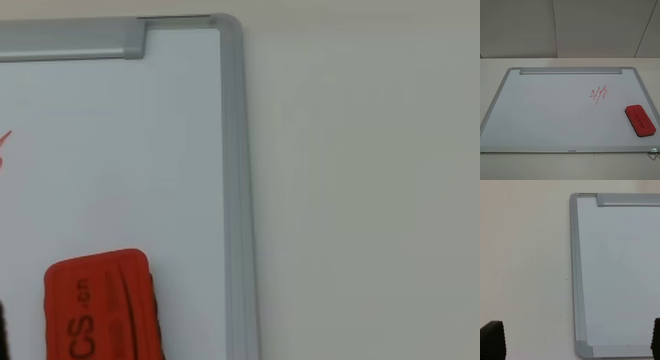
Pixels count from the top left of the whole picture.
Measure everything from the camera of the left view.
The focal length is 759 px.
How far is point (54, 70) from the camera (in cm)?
53.8
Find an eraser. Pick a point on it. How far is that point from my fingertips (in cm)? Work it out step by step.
Where the fingertips would meet: pixel (273, 324), depth ~ 12.0 cm
Eraser: pixel (103, 335), depth ~ 37.2 cm
Ahead = object depth - fingertip depth = 37.2 - 12.0 = 25.2 cm
Right of the fingertips ~ -7.8 cm
Down from the fingertips ~ 6.8 cm
Total distance = sqrt(ahead**2 + right**2 + down**2) = sqrt(25.2**2 + (-7.8)**2 + 6.8**2) = 27.2 cm
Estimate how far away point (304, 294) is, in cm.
42.3
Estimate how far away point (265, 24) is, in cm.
58.5
